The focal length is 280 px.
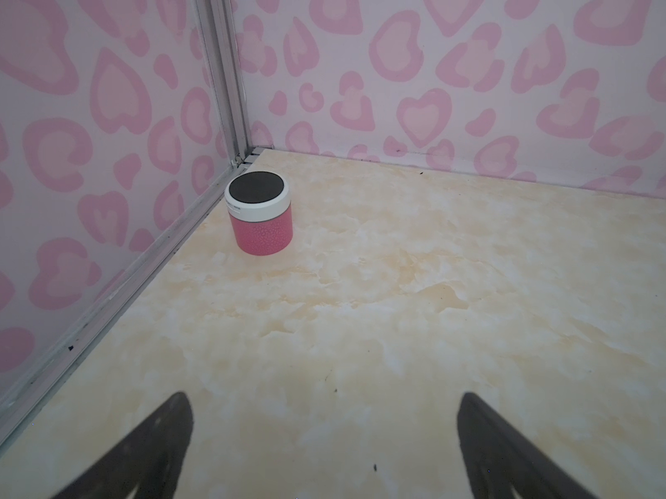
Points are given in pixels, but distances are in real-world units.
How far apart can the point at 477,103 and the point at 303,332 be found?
365 mm

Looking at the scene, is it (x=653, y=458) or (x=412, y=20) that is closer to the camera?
(x=653, y=458)

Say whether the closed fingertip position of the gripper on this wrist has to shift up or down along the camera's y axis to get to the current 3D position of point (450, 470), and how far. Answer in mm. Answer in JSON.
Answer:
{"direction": "down", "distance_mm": 70}

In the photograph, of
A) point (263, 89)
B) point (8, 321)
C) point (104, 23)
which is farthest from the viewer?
point (263, 89)

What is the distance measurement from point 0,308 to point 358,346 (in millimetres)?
289

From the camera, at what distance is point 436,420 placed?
18.5 centimetres

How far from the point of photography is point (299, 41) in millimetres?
382

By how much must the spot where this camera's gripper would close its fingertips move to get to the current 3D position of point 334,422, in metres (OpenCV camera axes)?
(0.005, 0.054, 0.087)

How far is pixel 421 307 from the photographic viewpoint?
0.806ft

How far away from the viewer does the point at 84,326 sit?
0.269m

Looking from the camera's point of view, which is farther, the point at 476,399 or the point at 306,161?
the point at 306,161

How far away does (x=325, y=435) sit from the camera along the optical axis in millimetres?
176

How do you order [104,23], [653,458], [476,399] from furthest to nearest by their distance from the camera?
[104,23] → [653,458] → [476,399]

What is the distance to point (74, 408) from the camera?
18.0 centimetres

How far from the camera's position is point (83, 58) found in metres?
0.242

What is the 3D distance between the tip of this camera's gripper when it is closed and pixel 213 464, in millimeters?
118

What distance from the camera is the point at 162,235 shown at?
36.4 cm

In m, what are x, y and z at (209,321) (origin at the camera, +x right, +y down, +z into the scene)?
(-0.103, 0.056, 0.229)

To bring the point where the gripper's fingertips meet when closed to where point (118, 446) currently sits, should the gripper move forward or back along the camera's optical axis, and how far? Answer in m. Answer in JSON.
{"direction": "back", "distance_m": 0.026}

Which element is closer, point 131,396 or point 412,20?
point 131,396

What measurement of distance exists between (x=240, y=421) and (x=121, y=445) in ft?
0.410

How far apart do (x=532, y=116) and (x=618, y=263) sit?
199 millimetres

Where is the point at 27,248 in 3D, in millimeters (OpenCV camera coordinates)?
(-258, -1, 224)

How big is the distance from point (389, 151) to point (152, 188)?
1.116ft

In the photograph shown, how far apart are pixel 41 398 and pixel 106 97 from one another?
255 millimetres

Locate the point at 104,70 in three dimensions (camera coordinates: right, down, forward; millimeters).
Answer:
(-222, -162, 261)

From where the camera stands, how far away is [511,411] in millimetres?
190
